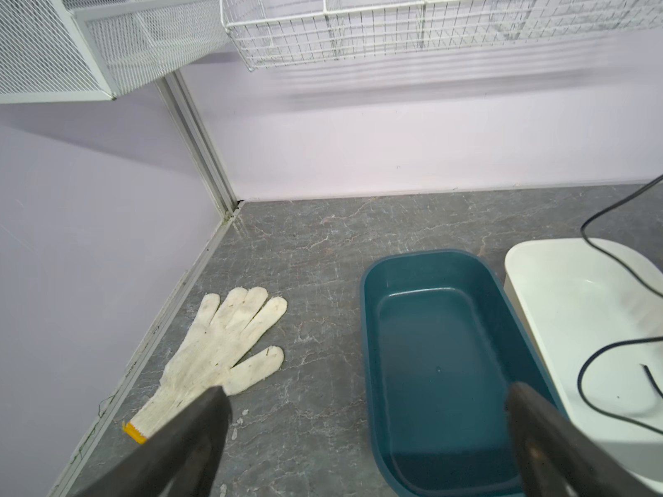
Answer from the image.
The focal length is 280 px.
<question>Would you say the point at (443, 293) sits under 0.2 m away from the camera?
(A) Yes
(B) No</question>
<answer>B</answer>
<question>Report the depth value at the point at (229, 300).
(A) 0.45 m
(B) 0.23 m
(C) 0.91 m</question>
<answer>A</answer>
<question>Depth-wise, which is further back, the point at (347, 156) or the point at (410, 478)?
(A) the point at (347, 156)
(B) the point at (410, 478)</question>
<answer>A</answer>
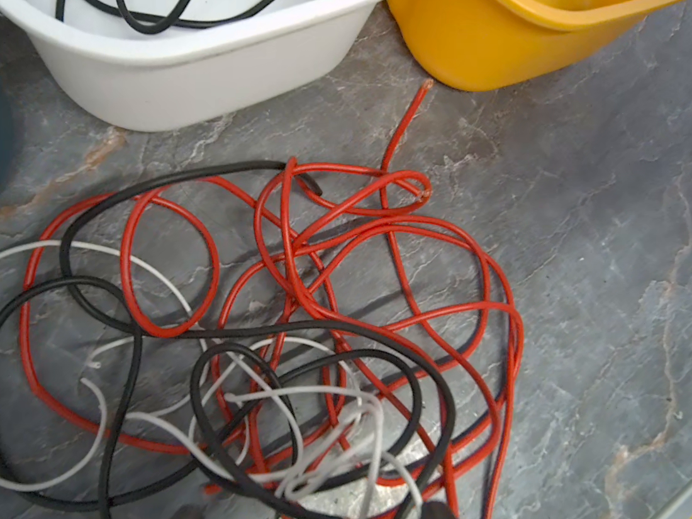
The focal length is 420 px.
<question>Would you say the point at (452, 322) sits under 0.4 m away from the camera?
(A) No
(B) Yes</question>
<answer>B</answer>
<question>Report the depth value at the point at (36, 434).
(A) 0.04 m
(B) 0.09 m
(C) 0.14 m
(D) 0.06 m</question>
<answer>C</answer>
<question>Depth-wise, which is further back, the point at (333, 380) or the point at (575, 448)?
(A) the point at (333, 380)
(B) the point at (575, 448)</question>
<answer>B</answer>
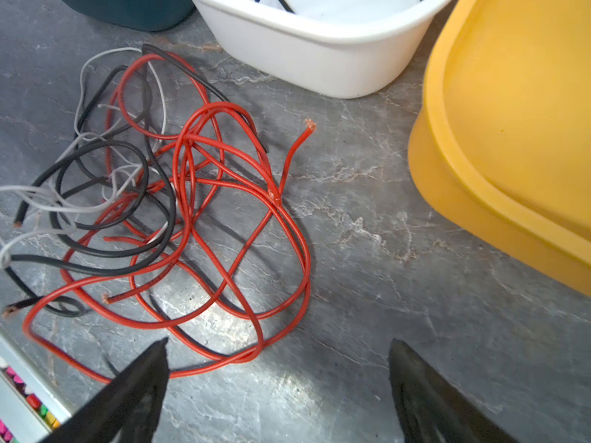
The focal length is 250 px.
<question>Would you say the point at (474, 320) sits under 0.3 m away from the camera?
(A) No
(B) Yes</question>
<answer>B</answer>
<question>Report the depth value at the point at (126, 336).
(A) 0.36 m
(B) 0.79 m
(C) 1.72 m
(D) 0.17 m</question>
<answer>D</answer>
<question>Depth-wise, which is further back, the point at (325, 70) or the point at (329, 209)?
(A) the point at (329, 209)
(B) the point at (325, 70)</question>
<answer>A</answer>
